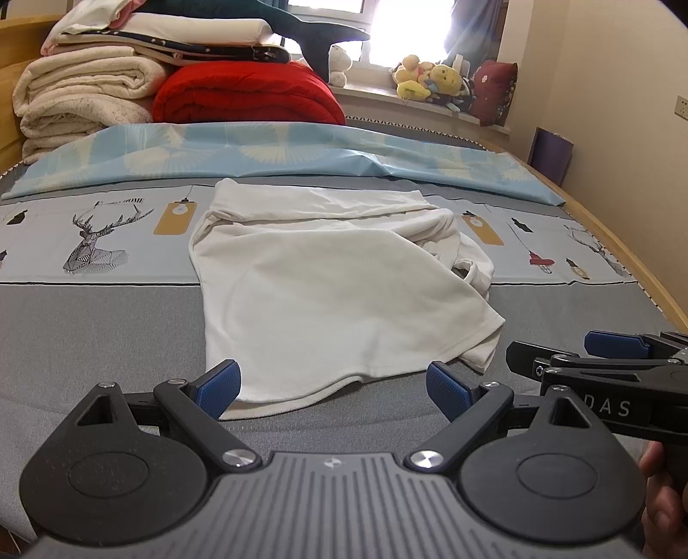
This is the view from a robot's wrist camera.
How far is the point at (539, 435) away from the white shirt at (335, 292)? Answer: 35.1 centimeters
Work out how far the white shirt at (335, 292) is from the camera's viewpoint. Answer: 40.8 centimeters
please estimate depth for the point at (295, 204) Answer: 57.4 centimeters
